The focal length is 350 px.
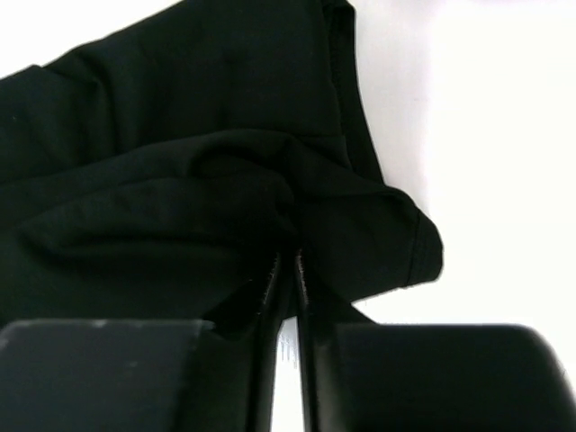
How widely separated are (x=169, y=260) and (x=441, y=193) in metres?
0.138

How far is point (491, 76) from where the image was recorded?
18.0 centimetres

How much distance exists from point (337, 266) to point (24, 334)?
134 millimetres

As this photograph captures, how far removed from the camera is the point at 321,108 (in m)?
0.162

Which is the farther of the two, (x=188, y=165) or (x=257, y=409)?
(x=188, y=165)

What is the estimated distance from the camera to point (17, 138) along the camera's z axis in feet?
0.570

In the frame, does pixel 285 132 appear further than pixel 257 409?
Yes

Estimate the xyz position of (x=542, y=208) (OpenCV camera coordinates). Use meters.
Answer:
(0.130, -0.004, 0.178)

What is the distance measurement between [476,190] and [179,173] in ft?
0.483

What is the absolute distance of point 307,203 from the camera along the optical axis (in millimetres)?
161

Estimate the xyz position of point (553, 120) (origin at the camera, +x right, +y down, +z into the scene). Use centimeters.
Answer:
(13.5, -4.9, 17.8)

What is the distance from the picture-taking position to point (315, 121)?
161 millimetres

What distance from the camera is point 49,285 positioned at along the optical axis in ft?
0.527

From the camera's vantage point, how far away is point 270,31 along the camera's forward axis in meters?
0.166

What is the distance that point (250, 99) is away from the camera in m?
0.167

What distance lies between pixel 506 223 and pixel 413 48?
0.103 metres

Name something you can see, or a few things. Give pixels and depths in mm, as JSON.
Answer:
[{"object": "black t-shirt", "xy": [181, 199], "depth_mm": 153}]
